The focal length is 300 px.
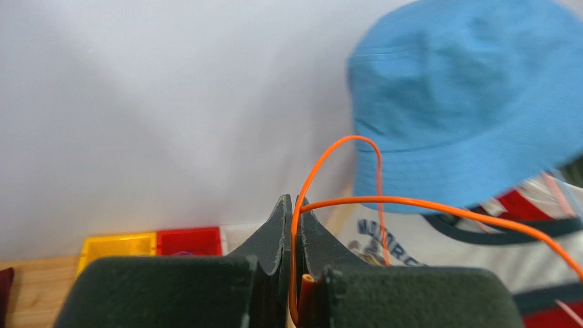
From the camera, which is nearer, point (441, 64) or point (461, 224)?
point (441, 64)

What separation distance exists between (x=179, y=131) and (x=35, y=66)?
0.558 feet

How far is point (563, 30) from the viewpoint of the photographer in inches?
9.00

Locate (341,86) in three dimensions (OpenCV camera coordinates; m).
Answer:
(0.070, -0.122, 0.447)

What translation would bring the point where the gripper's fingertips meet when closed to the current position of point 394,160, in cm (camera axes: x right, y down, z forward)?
(8.6, -2.5, 10.5)

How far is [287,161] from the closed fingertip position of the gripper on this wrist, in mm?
387

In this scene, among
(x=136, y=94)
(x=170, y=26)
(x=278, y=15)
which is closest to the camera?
(x=170, y=26)

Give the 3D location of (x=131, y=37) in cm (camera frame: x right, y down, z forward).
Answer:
(-18.3, -14.5, 32.7)

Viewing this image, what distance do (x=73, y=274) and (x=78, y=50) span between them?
17.63 inches

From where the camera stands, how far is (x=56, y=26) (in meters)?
0.302

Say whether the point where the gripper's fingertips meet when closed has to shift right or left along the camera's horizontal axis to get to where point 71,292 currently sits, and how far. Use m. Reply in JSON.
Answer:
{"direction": "left", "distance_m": 0.023}

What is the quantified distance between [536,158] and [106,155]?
1.662ft

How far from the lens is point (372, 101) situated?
0.245m

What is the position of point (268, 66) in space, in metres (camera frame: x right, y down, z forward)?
(-0.036, -0.134, 0.394)

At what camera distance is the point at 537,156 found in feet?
0.758

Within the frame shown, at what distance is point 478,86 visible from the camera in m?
0.217

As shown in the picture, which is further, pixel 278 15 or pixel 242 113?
pixel 242 113

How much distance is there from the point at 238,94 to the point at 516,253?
15.17 inches

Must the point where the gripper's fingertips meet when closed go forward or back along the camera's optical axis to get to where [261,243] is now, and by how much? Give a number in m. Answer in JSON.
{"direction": "back", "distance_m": 0.064}

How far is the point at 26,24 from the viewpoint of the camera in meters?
0.295

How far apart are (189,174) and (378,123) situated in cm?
35.1

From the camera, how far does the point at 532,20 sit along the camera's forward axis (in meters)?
0.215

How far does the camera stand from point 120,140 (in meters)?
0.416

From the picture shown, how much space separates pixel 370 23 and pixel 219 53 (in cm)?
20.0

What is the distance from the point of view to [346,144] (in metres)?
0.545

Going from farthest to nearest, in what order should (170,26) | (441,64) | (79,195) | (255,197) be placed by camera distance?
(255,197), (79,195), (170,26), (441,64)
